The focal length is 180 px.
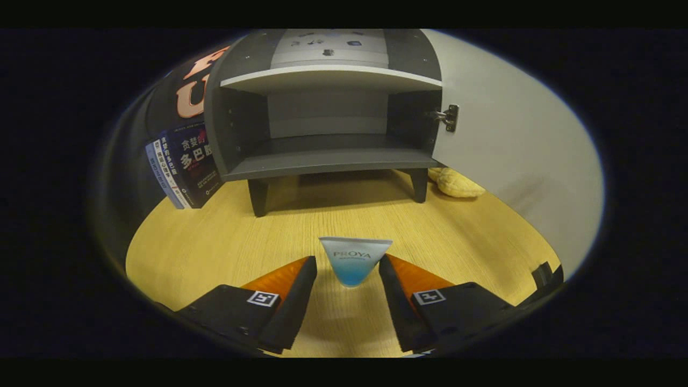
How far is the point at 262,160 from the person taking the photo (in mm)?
275

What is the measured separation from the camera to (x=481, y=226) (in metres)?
0.27

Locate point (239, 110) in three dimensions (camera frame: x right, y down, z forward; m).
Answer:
(-0.209, -0.198, 0.248)

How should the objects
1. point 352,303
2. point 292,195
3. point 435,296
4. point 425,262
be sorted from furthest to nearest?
point 292,195 > point 425,262 > point 352,303 > point 435,296

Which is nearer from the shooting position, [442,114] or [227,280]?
[227,280]

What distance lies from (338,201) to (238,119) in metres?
0.28

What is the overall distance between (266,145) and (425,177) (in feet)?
1.21

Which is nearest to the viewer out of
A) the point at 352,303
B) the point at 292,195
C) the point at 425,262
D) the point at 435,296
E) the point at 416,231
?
the point at 435,296

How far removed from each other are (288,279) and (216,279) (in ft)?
0.56

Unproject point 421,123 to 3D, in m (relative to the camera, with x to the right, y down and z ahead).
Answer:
(0.163, -0.199, 0.336)

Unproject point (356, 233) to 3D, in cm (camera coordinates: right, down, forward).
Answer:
(1.2, 5.7, 26.5)

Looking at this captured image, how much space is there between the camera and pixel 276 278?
105 mm

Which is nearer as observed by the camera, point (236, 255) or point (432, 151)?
point (236, 255)

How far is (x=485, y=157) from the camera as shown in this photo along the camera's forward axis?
182mm

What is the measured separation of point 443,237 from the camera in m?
0.25

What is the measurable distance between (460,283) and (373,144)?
346 millimetres

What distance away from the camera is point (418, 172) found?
326mm

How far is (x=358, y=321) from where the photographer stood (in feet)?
0.47

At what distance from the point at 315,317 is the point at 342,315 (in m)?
0.03

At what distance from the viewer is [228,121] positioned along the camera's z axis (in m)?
0.22

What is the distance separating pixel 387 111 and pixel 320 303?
0.58 meters

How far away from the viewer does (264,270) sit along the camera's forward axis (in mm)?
200

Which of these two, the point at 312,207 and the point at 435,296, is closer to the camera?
the point at 435,296
